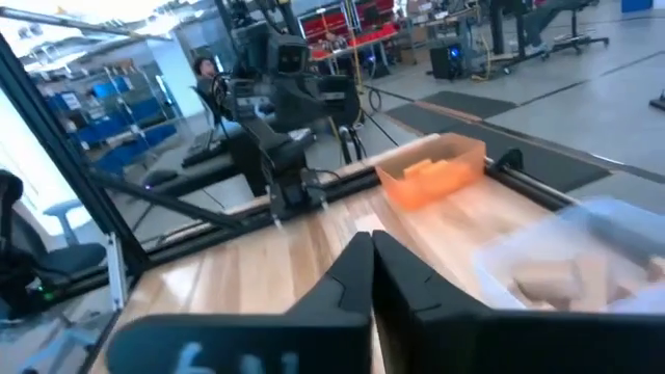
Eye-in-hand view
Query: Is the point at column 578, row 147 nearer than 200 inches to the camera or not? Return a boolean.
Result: True
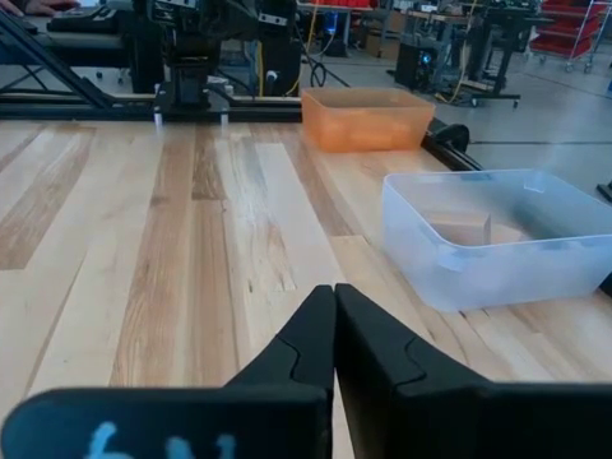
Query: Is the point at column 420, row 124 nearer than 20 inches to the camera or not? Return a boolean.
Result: False
